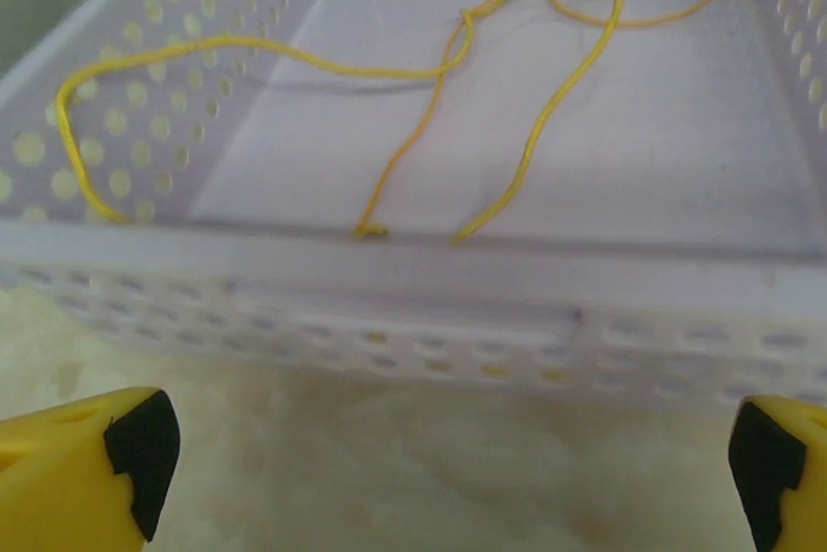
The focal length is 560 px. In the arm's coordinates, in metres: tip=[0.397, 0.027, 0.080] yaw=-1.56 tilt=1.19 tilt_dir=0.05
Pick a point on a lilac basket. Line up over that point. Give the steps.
Lilac basket: pixel (428, 261)
Going straight down, the gripper lands at: (473, 526)
Gap right in the picture ≈ -0.004 m
Gap up in the picture ≈ 0.025 m
Picture right, in the arm's axes = (cos(yaw), sin(yaw)) = (cos(-1.56), sin(-1.56)) = (0.011, -1.000)
Picture up, in the arm's axes = (-sin(yaw), cos(yaw)) = (1.000, 0.011)
Move = gap right · picture right + gap up · picture up = -0.004 · (0.011, -1.000) + 0.025 · (1.000, 0.011) = (0.025, 0.004) m
Goal = tip + move = (0.397, 0.027) + (0.025, 0.004) = (0.422, 0.031) m
Distance to move = √(0.025² + 0.004²) = 0.025 m
Lined up before the move (within 0.02 m)? 0.025 ≥ 0.02, so no
